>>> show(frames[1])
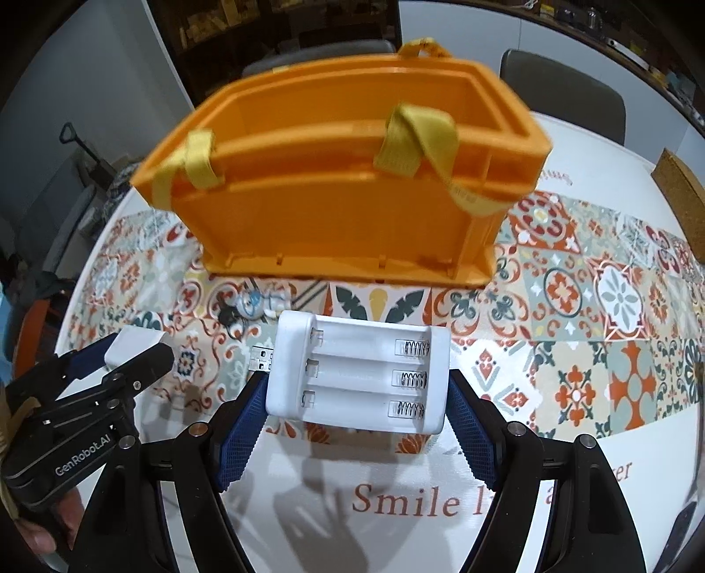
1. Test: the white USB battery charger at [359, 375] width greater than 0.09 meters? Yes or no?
no
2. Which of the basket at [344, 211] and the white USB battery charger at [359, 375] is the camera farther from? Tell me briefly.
That's the basket.
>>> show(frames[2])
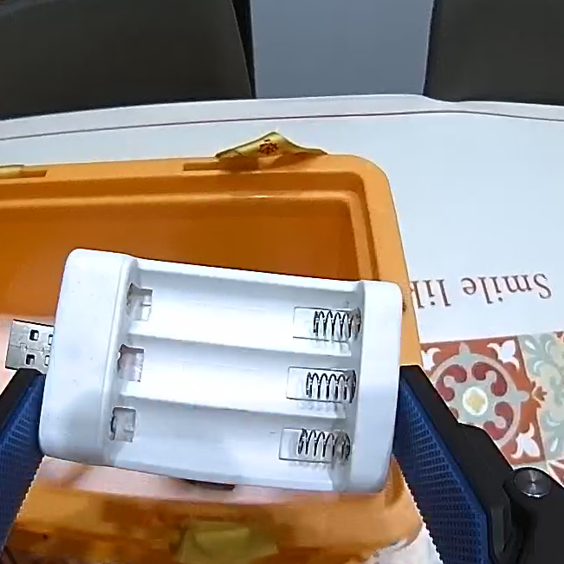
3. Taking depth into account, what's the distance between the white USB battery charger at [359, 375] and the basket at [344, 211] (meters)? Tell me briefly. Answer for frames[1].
About 0.113 meters apart.
